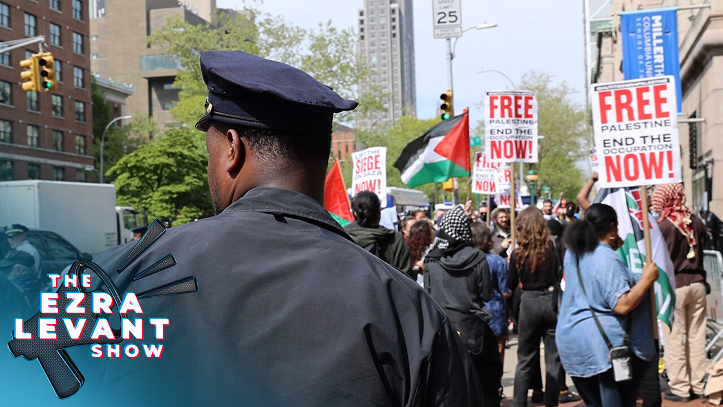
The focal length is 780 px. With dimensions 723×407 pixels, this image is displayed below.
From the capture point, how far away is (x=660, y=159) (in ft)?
22.0

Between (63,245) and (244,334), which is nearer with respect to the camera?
(244,334)

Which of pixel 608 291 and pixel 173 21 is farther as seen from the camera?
pixel 173 21

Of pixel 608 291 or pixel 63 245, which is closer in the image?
pixel 63 245

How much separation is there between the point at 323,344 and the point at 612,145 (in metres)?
5.99

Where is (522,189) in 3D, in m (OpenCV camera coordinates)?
(8.00, -0.71, 38.78)

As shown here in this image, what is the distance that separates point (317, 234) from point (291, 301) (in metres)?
0.17

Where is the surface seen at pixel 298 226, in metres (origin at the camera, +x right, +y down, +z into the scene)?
(-0.12, 0.04, 1.51)

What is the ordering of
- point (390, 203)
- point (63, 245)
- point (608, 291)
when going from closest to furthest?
1. point (63, 245)
2. point (608, 291)
3. point (390, 203)

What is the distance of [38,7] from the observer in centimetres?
4912

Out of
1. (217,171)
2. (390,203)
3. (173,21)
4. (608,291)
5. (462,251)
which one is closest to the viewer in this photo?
(217,171)

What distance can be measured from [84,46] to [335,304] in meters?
59.7

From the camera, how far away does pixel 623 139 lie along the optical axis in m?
6.83

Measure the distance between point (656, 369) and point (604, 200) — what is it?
7.38 ft

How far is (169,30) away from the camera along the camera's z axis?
140 feet

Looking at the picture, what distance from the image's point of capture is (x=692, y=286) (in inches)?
320

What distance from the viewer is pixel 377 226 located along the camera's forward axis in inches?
274

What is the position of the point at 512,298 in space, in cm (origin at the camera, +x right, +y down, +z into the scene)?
(193, 122, 1005)

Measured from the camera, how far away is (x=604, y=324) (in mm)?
5340

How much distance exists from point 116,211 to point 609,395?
69.5 feet

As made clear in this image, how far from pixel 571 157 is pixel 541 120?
468 centimetres

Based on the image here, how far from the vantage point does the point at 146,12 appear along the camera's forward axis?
228 ft

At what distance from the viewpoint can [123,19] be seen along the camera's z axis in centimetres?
7312
